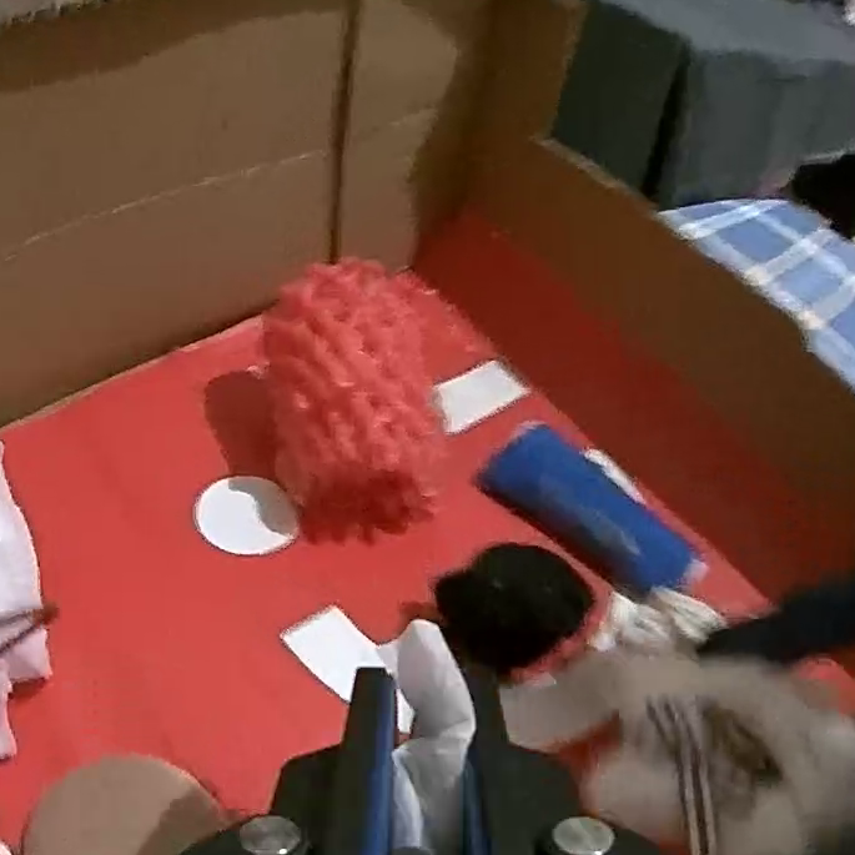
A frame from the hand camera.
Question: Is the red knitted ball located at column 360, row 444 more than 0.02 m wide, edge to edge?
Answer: yes

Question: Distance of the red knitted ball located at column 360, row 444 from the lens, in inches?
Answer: 8 in

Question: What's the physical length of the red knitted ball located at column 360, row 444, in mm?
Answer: 83 mm

